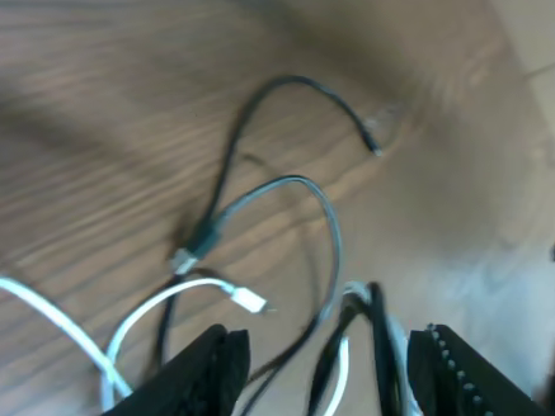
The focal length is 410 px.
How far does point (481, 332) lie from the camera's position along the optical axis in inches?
17.32

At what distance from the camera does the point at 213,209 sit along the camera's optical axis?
0.921 ft

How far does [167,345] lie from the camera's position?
24.3 cm

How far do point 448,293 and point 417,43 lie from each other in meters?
0.315

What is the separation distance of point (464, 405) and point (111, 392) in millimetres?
208

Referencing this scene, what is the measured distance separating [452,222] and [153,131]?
1.120 feet

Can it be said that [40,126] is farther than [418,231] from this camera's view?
No

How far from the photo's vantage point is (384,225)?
38.2 cm

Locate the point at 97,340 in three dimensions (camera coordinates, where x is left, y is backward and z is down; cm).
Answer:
(9.1, -22.4, 6.8)

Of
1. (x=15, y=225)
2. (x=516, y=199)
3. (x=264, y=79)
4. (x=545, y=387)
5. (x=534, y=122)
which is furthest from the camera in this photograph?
(x=534, y=122)

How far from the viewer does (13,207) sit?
0.716 ft

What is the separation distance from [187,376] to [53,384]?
0.576 feet

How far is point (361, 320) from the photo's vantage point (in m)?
0.336

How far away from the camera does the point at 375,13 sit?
0.464 m

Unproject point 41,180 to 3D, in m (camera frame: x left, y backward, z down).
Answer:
(0.120, -0.228, -0.014)

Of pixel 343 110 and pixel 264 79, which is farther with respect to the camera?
pixel 343 110

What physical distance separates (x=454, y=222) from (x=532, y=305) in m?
0.204

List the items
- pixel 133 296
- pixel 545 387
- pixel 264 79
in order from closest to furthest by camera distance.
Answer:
pixel 133 296 < pixel 264 79 < pixel 545 387

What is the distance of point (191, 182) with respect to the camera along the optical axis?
27.7cm

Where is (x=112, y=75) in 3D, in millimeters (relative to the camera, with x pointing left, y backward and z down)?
(99, -263, -81)

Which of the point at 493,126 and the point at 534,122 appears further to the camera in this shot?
the point at 534,122

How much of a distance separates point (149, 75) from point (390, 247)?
9.73 inches

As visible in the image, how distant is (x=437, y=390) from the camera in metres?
0.063
